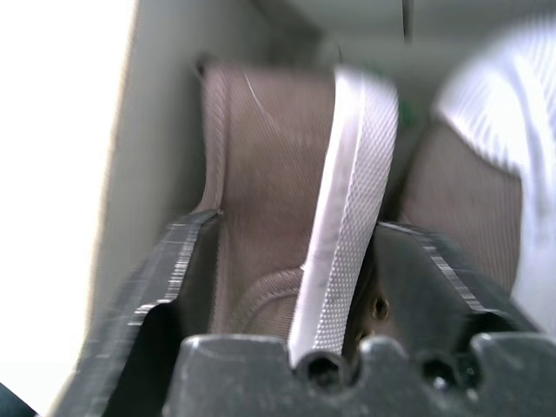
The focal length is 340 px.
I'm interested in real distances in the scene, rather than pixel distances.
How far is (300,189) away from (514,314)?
62mm

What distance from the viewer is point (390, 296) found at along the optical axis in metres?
0.098

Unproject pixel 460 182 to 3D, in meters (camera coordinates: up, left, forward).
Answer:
(0.007, -0.054, 0.099)

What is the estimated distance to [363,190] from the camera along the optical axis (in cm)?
10.0

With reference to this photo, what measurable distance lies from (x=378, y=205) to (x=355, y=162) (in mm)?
15

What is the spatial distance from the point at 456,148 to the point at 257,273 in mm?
73

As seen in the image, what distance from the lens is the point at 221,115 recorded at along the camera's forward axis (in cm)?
11.0

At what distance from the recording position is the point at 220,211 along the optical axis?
111 millimetres

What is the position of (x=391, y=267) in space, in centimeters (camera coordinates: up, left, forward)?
(-1.7, -3.3, 9.5)

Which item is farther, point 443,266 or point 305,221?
point 305,221

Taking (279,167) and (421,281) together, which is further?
(279,167)

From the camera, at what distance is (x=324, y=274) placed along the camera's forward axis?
103 millimetres

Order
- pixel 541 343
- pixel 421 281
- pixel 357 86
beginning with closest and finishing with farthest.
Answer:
pixel 541 343
pixel 421 281
pixel 357 86

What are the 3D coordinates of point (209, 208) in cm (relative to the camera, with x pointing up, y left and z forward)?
(0.0, 2.1, 11.5)

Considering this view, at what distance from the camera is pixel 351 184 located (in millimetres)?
99

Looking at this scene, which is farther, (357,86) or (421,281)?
(357,86)

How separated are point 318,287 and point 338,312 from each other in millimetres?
11

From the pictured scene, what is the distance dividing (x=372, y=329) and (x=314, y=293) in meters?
0.022

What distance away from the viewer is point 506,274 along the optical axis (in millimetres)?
90

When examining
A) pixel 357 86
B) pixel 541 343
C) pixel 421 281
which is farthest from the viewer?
pixel 357 86

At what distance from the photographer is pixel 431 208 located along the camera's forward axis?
0.102 metres

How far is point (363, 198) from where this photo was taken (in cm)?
10.1

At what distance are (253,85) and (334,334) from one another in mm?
82
